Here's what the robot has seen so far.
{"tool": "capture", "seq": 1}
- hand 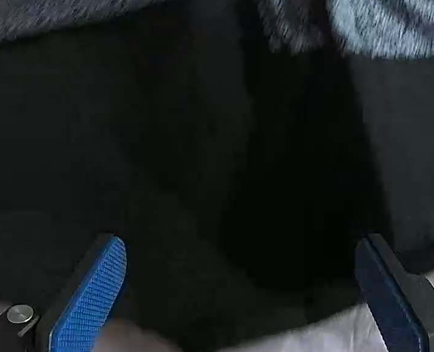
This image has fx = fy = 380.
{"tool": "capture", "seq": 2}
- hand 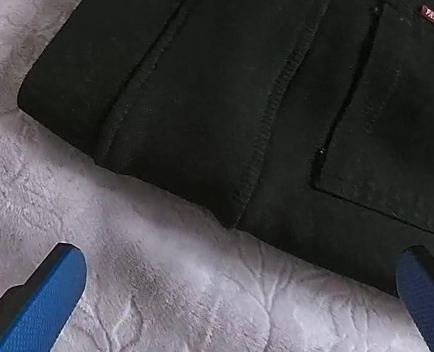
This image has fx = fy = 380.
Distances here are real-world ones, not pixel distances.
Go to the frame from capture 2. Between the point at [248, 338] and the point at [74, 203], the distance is 9 cm.
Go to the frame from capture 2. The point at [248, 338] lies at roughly 14 cm from the camera.
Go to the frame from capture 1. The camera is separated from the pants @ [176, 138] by 18 cm.
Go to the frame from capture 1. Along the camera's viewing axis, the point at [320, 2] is 16 cm out.
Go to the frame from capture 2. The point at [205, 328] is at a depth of 14 cm.
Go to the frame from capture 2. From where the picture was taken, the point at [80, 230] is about 15 cm away.
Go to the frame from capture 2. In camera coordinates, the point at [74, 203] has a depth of 15 cm.
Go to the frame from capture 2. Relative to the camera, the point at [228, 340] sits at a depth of 14 cm.
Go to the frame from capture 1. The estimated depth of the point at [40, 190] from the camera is 19 cm.
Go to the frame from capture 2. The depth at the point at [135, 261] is 14 cm.
